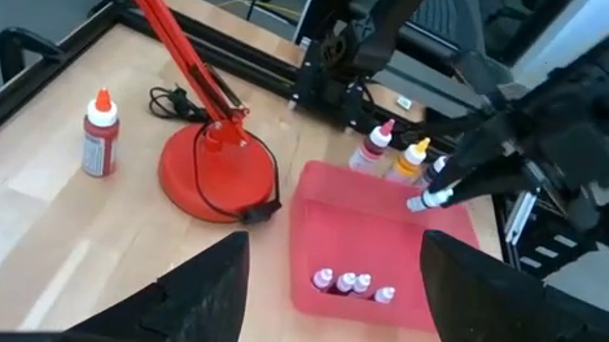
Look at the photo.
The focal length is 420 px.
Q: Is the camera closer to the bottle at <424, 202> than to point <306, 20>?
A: yes
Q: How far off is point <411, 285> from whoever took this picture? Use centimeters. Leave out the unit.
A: 56.2
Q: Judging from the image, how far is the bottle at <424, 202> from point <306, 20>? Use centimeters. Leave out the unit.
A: 66.7
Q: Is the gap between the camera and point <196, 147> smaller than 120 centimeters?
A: yes
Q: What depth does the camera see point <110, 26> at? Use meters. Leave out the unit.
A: 0.653
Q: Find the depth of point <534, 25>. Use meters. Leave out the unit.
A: 3.386
